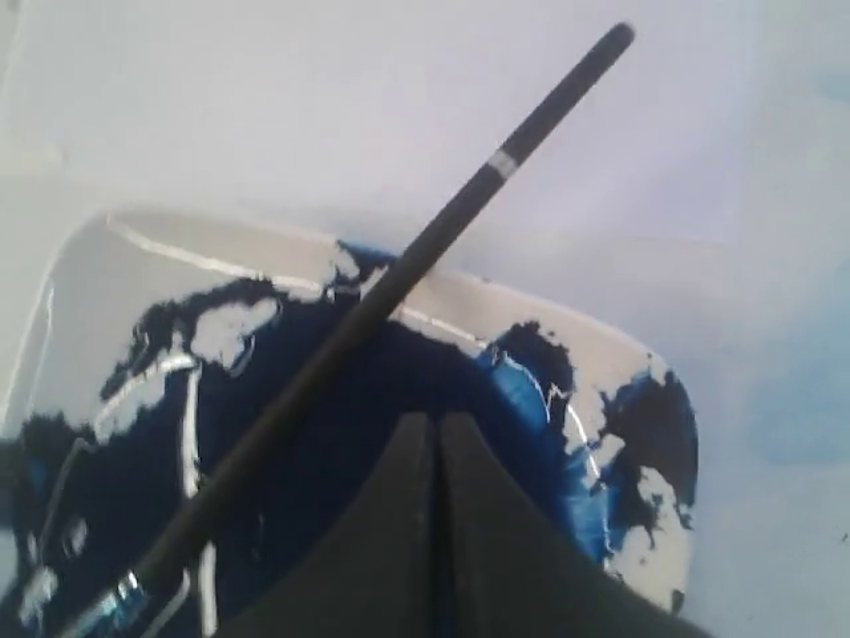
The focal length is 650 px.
**Looking down the gripper's axis, how far ahead of the tips is the white tray seen at 80,266?**
~5.8 inches

**Does the direction the gripper faces take it within 1 inch of the white paper seen at 334,108? Yes or no?**
no

**How far left or right should I steer the arm to line up with the black brush seen at 387,285?**
left by 0.5 inches

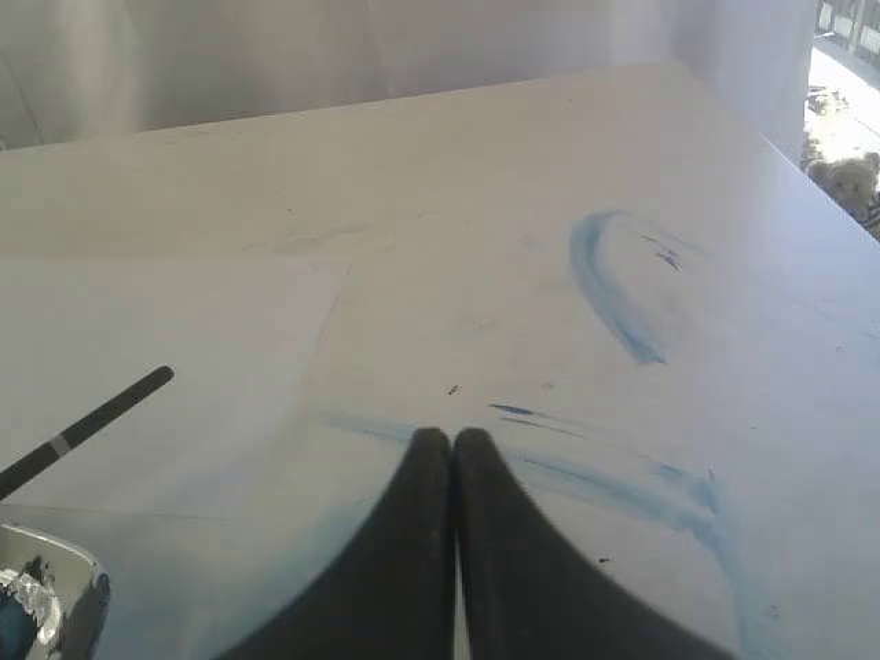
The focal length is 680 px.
**Looking down the gripper's axis, how far ahead of the tips is the paper seen at 165,332?**
~11.5 inches

**How far left or right should I steer the arm to line up with the brush handle seen at 90,425?**
left by 6.4 inches

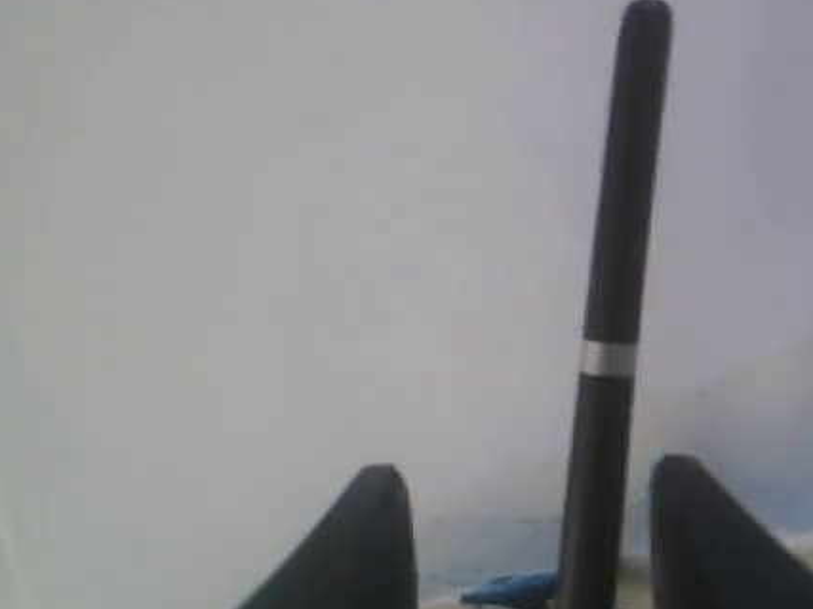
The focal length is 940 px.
**Looking down the gripper's axis, how far ahead of the tips is the thin brush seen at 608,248?**
~2.1 inches

**How far left or right should I steer the arm to line up with the thin brush?**
right by 0.6 inches

